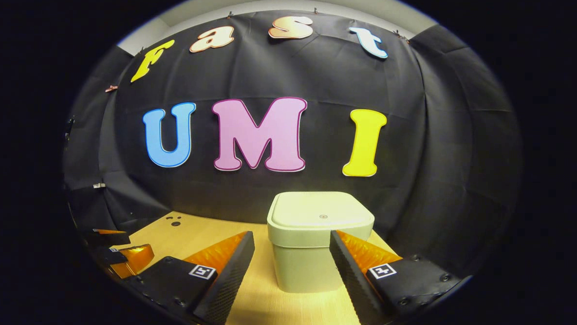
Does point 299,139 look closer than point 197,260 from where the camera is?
No

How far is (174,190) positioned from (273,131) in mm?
583

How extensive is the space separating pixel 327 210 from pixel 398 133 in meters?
0.556

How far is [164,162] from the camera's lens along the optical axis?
55.4 cm

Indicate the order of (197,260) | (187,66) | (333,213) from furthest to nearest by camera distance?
(187,66) > (333,213) > (197,260)

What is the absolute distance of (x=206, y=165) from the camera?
594 mm

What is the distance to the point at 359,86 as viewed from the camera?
52.7cm

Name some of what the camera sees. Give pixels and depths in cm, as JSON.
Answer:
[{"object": "closed pale-green plastic bin", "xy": [315, 240], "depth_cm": 24.4}]

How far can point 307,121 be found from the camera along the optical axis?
0.564m

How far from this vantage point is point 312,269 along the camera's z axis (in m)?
0.260

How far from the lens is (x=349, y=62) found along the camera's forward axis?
49.8 cm

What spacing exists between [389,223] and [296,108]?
81.2cm

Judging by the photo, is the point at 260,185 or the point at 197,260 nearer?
the point at 197,260

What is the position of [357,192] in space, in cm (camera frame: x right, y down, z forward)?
(30.6, 14.8, 63.4)

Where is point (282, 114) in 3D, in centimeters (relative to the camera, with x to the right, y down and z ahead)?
(-2.3, -20.0, 54.8)

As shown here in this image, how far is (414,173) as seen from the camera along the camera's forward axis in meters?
0.612

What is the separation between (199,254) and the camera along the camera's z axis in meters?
0.082

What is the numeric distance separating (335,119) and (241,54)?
19.37 inches
